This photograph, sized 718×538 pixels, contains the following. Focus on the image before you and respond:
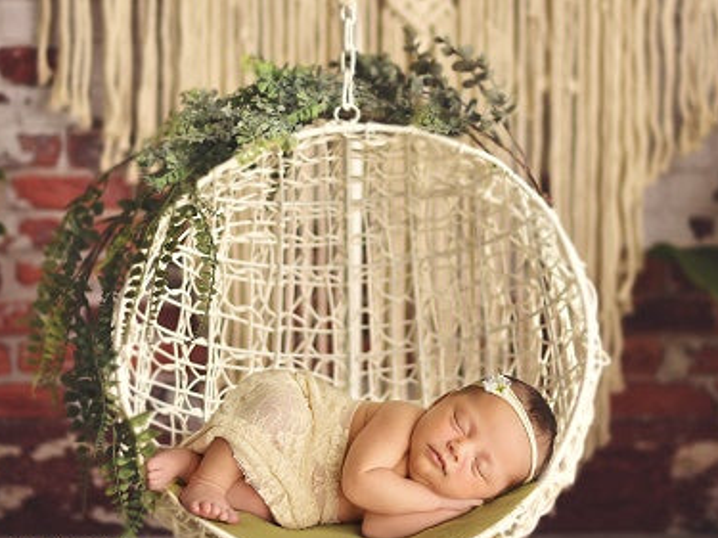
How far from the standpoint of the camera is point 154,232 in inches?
87.0

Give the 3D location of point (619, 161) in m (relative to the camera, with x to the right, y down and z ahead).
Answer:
(0.53, -0.22, 3.04)

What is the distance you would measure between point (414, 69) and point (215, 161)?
375 millimetres

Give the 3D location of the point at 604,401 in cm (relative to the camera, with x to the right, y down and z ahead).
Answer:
(50, 27, 305)

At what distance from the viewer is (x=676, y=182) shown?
3.12 meters

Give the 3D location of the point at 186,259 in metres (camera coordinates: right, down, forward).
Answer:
(-0.28, -0.02, 2.40)

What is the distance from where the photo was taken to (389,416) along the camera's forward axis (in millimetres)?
2318

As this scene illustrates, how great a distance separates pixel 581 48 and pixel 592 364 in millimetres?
1055

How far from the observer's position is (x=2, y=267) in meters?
3.07

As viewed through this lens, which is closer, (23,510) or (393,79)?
(393,79)

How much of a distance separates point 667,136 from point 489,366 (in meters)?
0.77

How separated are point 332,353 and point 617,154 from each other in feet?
2.38

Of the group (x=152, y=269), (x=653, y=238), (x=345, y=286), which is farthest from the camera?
(x=653, y=238)

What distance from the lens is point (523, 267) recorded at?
2.48m

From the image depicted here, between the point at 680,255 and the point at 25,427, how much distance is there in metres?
1.37

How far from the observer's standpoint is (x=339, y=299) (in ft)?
8.80

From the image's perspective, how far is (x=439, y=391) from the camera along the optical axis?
2.64 meters

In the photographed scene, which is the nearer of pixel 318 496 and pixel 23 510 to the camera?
pixel 318 496

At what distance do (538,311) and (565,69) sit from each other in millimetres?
833

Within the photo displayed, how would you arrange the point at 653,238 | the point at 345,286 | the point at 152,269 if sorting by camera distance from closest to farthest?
the point at 152,269 < the point at 345,286 < the point at 653,238

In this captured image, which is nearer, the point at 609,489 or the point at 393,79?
the point at 393,79

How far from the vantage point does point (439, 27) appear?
2.99 metres

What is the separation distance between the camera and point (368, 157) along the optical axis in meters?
2.60
